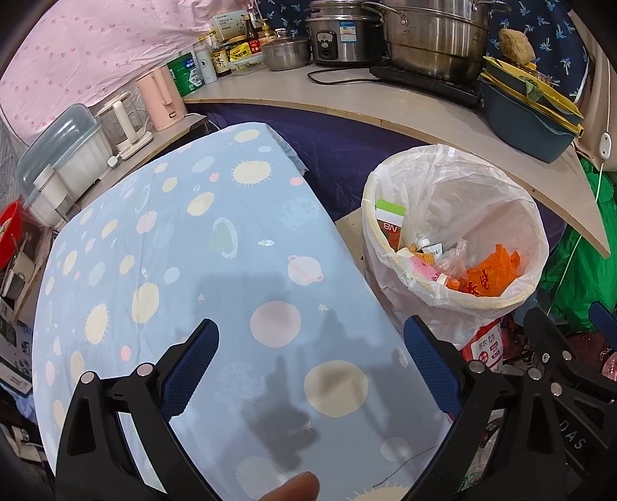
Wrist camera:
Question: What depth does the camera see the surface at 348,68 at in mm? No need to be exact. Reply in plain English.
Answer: Roughly 579 mm from the viewpoint.

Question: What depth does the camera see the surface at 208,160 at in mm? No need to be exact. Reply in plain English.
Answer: Roughly 381 mm from the viewpoint.

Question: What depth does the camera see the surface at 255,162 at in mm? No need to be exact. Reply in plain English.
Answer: Roughly 364 mm from the viewpoint.

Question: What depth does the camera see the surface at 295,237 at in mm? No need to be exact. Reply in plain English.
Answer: Roughly 271 mm from the viewpoint.

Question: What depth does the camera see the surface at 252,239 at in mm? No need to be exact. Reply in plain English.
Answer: Roughly 274 mm from the viewpoint.

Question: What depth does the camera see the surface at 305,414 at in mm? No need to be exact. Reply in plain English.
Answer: Roughly 163 mm from the viewpoint.

